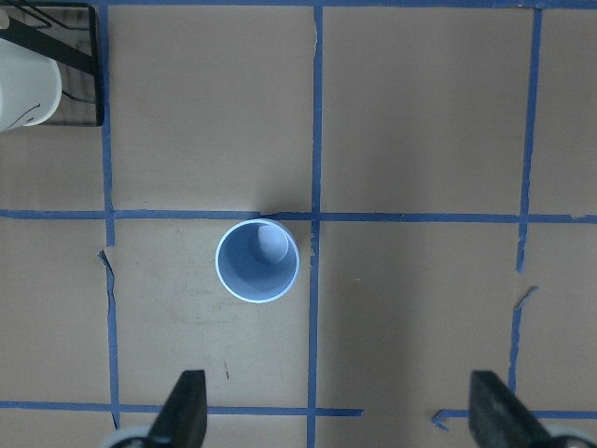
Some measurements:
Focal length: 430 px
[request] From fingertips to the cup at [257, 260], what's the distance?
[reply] approximately 35.5 centimetres
